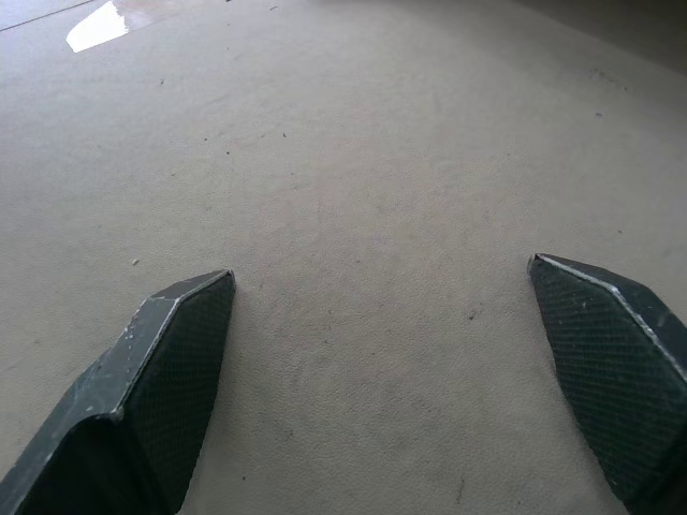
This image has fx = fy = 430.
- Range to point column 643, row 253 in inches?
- 4.1 in
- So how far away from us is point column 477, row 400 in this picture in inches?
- 3.4 in
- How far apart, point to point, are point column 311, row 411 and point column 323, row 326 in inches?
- 0.7 in
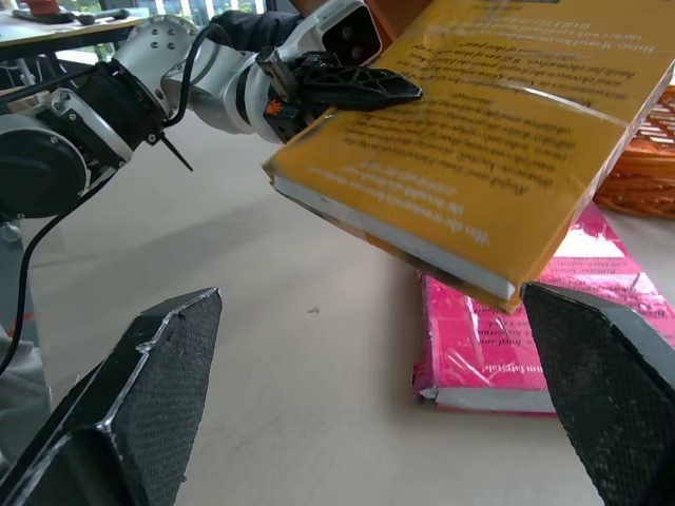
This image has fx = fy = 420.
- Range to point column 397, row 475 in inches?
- 8.3 in
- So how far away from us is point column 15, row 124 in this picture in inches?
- 10.1 in
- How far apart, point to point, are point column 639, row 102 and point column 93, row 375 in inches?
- 8.0 in
